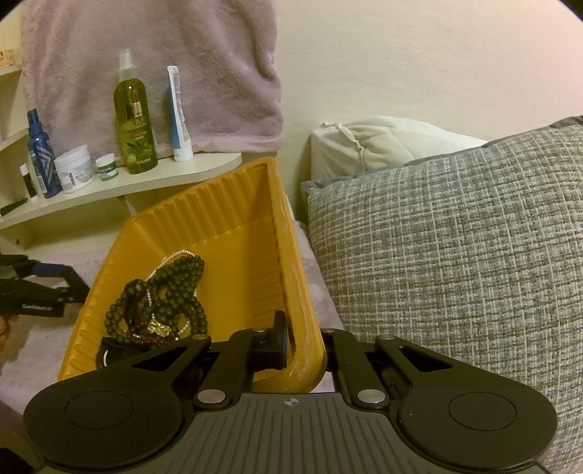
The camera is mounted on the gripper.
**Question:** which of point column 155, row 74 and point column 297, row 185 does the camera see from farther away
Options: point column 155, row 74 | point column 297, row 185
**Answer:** point column 297, row 185

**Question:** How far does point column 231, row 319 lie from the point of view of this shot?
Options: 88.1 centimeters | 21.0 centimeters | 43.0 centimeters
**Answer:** 21.0 centimeters

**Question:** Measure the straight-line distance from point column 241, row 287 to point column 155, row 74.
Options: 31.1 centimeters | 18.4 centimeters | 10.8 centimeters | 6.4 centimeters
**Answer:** 31.1 centimeters

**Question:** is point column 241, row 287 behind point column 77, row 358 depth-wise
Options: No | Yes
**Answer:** Yes

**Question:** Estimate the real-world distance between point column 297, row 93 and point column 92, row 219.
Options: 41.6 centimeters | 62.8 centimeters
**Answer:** 41.6 centimeters

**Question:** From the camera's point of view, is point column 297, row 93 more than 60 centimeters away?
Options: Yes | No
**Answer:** No

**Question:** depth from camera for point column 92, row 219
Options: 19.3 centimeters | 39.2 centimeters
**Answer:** 39.2 centimeters

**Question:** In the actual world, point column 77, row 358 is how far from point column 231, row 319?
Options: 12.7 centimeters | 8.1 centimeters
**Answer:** 12.7 centimeters

